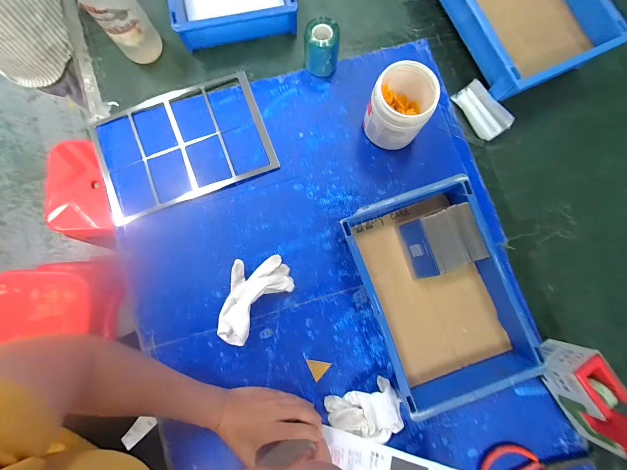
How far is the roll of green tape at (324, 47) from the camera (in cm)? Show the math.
Opposite edges: (321, 17), (321, 78)
Real span ≈ 10.4 cm
Span in pixels = 78 - 17 = 61 px
Focal length ≈ 290 px
Distance = focal length · real span / span in pixels = 290 · 10.4 / 61 = 49.4 cm
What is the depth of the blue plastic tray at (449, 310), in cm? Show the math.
Opposite edges: (407, 192), (481, 398)
Real span ≈ 34.3 cm
Span in pixels = √((481 - 407)² + (398 - 192)²) = 219 px
Distance = focal length · real span / span in pixels = 290 · 34.3 / 219 = 45.4 cm
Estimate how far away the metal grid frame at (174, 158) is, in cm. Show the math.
Opposite edges: (102, 175), (262, 117)
Real span ≈ 30.0 cm
Span in pixels = √((262 - 102)² + (175 - 117)²) = 170 px
Distance = focal length · real span / span in pixels = 290 · 30.0 / 170 = 51.2 cm
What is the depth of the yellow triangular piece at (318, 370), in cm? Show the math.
Opposite edges: (307, 364), (331, 364)
Real span ≈ 3.9 cm
Span in pixels = 331 - 307 = 24 px
Distance = focal length · real span / span in pixels = 290 · 3.9 / 24 = 47.1 cm
